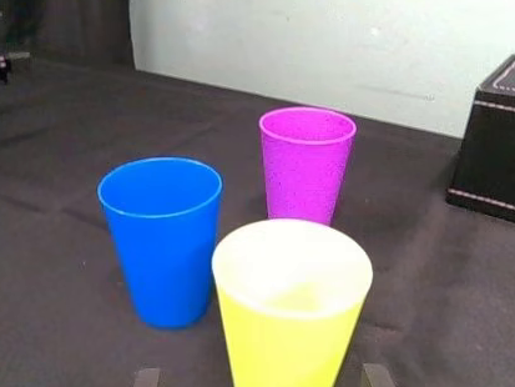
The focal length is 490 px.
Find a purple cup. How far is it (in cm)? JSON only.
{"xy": [313, 177], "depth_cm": 31.5}
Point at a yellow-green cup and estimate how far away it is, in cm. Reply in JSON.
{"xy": [293, 279], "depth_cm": 22.8}
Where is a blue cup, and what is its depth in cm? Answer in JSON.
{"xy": [160, 202], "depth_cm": 29.1}
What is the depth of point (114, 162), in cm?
46.6
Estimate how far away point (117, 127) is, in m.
0.541
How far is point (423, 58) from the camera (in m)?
0.739
